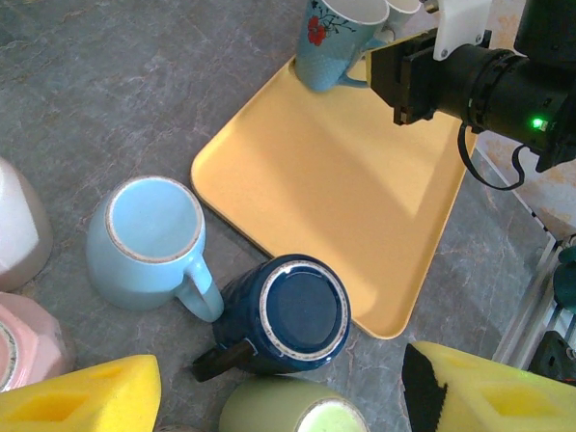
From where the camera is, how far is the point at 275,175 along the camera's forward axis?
0.399 m

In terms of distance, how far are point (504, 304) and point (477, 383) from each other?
485mm

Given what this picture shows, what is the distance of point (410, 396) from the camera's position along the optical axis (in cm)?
8.9

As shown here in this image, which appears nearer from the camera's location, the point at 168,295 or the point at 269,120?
the point at 168,295

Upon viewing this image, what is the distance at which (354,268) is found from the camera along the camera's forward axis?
1.314ft

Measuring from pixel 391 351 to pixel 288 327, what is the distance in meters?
0.177

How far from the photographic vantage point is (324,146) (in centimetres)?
44.2

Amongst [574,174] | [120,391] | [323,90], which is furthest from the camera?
[574,174]

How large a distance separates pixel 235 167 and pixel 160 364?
193mm

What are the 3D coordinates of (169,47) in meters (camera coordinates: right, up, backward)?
(-0.126, 0.179, -0.400)

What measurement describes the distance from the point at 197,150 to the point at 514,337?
43.9cm

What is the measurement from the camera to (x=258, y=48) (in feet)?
1.494

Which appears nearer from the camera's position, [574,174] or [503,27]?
[503,27]

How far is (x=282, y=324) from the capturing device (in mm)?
257

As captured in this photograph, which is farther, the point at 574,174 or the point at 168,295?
the point at 574,174

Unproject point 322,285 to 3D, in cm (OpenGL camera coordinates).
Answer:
(2.6, -5.2, -28.1)

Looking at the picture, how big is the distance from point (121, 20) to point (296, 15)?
9.06 inches

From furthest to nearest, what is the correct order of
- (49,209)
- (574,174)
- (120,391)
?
(574,174) > (49,209) > (120,391)

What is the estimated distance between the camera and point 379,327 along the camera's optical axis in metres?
0.388

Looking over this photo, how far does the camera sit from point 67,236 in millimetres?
294

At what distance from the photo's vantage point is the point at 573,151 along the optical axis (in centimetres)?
27.9

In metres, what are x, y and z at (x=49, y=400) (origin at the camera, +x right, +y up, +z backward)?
(-0.046, -0.035, -0.070)

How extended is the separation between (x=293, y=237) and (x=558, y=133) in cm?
22.8
